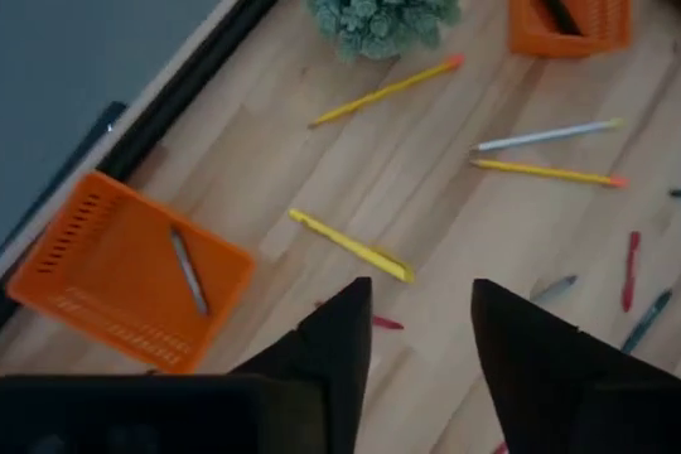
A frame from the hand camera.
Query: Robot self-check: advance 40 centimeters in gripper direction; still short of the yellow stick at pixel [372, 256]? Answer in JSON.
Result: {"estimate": false}
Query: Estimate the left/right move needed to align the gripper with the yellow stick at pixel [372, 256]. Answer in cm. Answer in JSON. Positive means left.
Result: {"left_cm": 2.9}
